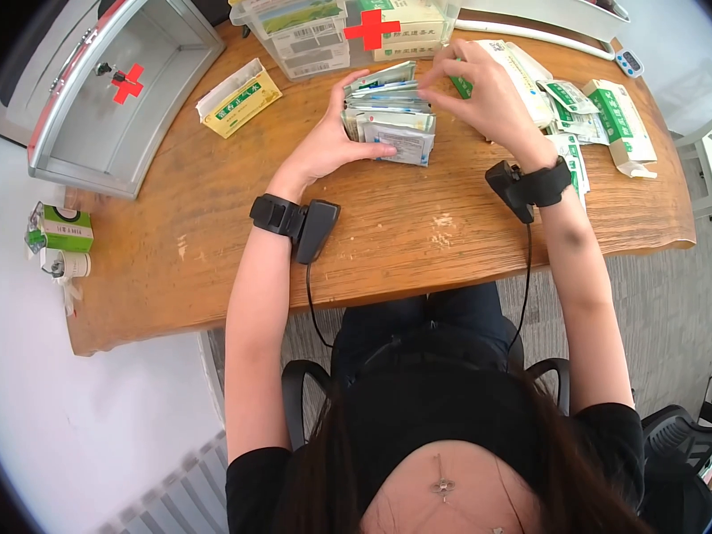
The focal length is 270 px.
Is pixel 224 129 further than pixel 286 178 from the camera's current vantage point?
Yes

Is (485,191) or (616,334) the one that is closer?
(616,334)

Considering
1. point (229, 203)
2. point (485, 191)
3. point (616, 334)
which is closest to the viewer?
point (616, 334)

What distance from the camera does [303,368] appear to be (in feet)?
1.619

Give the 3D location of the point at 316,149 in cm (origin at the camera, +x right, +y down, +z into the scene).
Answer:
(-4.0, -11.5, 24.9)

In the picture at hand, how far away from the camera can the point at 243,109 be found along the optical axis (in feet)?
1.020

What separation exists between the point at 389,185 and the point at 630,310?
4.655ft

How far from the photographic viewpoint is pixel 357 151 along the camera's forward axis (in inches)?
10.16

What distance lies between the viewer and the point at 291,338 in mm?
1092

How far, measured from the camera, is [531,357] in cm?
93.4

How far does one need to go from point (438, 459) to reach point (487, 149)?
333 millimetres

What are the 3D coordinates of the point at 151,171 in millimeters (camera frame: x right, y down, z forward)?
(-376, -174, 371)

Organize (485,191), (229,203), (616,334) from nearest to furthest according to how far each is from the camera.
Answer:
(616,334)
(485,191)
(229,203)

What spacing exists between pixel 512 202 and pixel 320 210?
19.1 cm

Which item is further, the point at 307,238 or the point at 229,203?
the point at 229,203

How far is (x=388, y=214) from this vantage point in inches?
12.20

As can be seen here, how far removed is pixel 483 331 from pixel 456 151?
0.349 meters

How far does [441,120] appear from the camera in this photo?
0.301 meters

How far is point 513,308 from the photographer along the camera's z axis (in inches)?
37.64

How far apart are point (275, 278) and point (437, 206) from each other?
7.81 inches

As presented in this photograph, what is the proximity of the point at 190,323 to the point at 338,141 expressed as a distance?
1.091ft

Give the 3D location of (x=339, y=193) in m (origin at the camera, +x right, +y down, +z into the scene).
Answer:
(-0.020, -0.087, 0.317)

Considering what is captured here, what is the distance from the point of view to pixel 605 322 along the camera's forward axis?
19.0 centimetres
